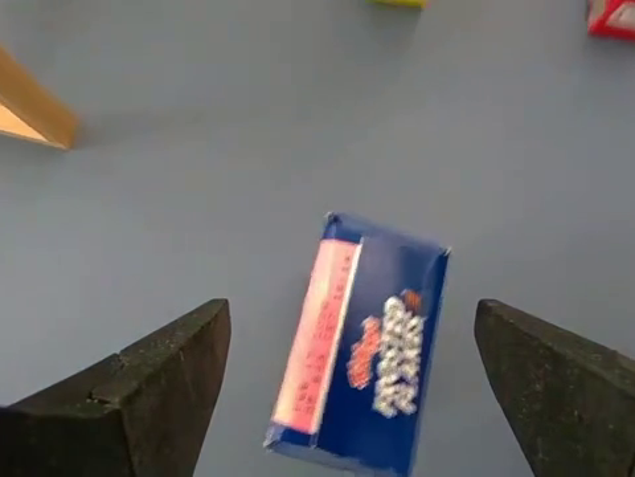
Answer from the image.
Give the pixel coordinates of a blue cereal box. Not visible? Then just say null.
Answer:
<361, 337>
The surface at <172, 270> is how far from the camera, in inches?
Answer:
10.1 in.
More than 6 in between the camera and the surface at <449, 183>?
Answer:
Yes.
